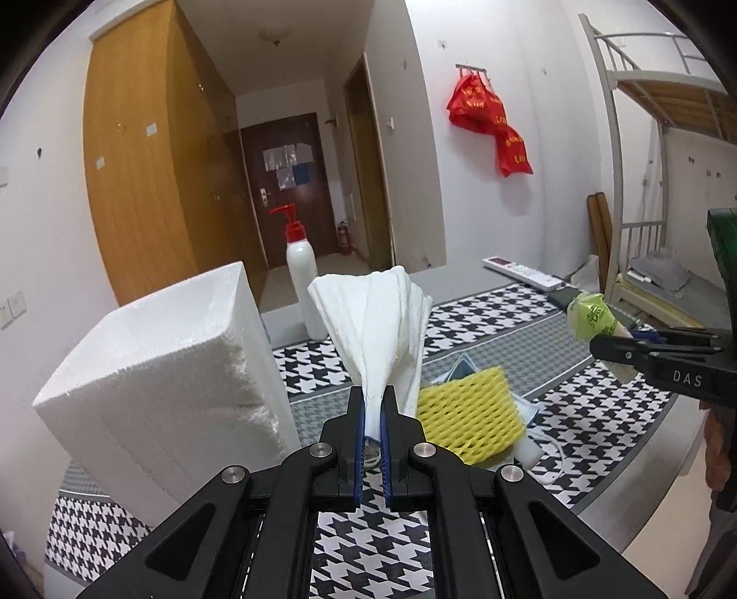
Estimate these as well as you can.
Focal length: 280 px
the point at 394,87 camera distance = 1294 mm
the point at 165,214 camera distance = 1046 mm
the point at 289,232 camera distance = 363 mm
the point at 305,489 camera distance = 62 mm
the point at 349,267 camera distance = 3201 mm
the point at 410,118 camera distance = 1282 mm
